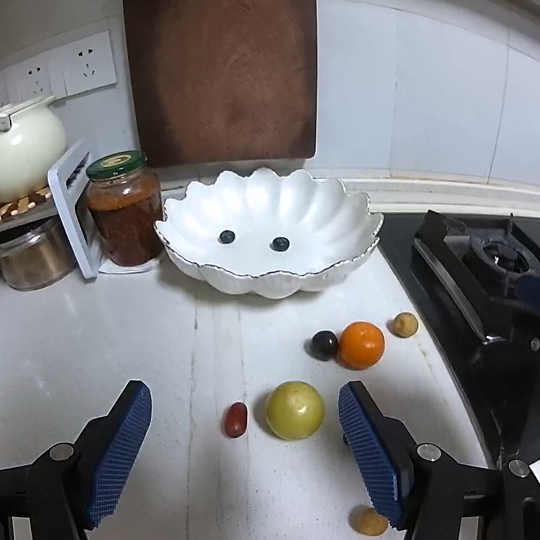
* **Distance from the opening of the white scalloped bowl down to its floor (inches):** 2.4
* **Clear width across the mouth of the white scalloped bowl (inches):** 10.6
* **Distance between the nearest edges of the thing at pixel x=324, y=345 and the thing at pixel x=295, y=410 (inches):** 2.4
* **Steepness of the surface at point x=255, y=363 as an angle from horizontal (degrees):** 0
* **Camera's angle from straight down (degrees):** 53
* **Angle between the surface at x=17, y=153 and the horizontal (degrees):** 84
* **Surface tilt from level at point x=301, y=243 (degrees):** 2
